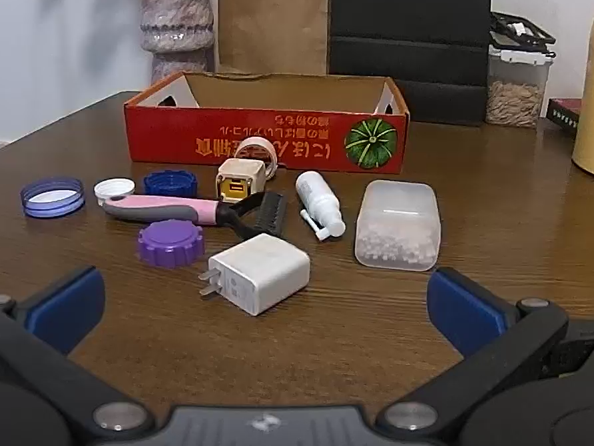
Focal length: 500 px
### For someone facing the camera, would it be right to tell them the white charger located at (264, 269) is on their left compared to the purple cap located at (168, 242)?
yes

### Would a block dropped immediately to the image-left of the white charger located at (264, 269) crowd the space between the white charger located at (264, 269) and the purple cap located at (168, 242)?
yes

